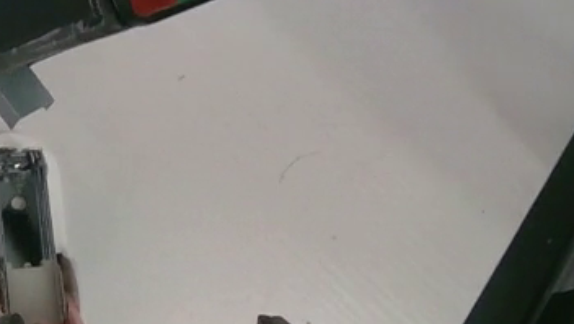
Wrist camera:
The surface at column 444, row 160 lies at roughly 292 mm from the camera.
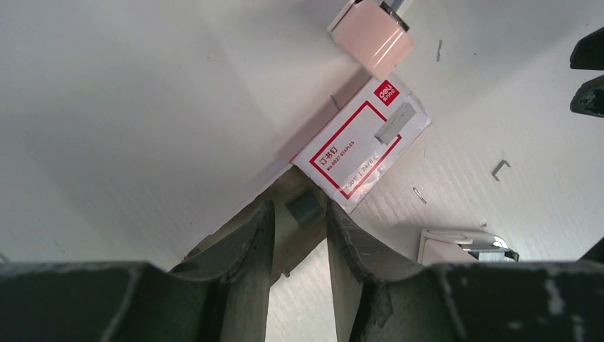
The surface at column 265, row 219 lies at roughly 117 mm from the camera.
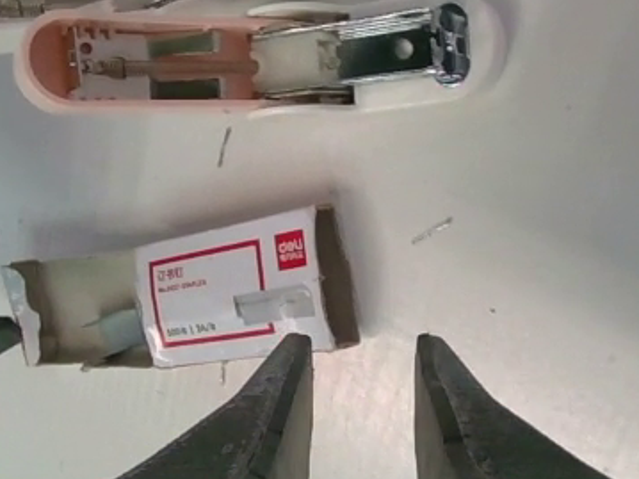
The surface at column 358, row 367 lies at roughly 212 mm from the camera.
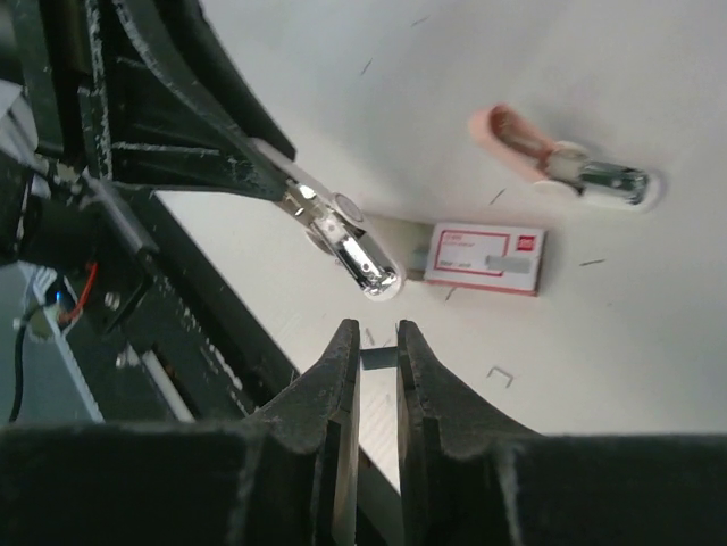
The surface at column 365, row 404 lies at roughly 314 mm from the camera.
